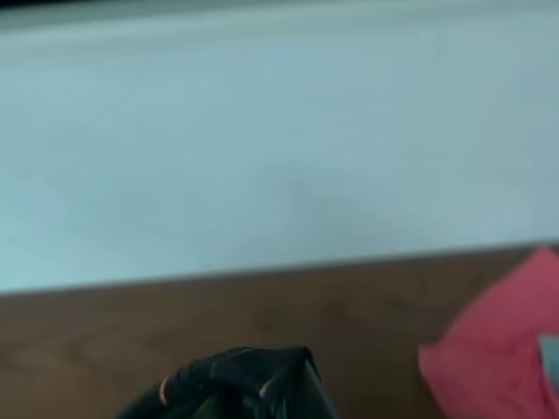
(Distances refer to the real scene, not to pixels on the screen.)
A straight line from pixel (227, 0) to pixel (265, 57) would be 6.7 centimetres long.
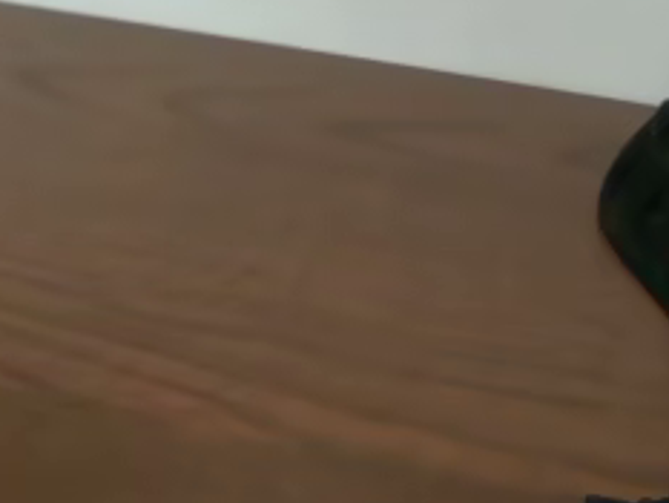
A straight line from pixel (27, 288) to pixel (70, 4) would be 32.7 centimetres long.
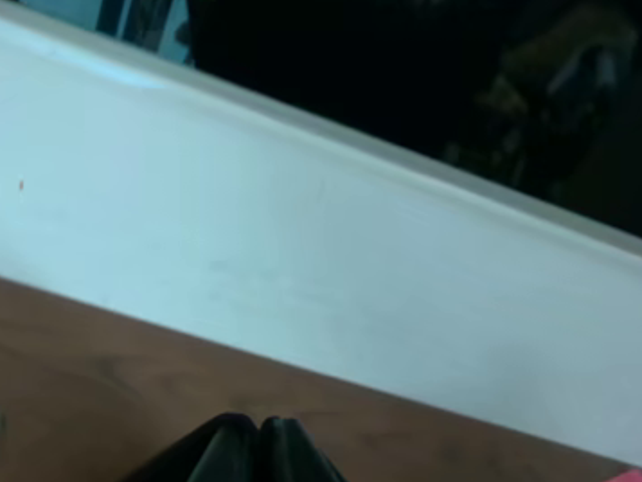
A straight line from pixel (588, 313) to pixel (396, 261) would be 30.4 centimetres long.
